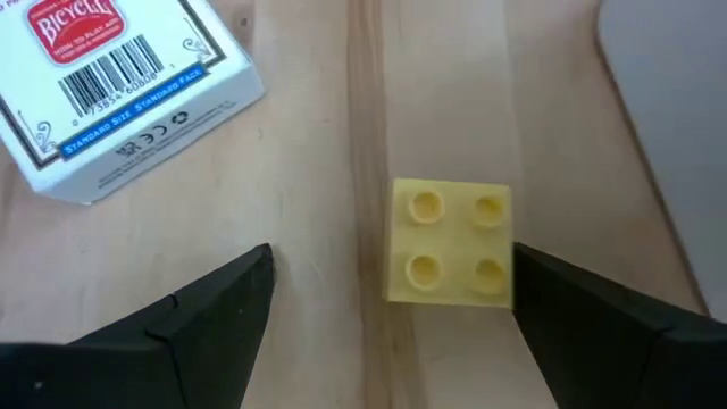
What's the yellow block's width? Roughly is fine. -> ~31 millimetres.
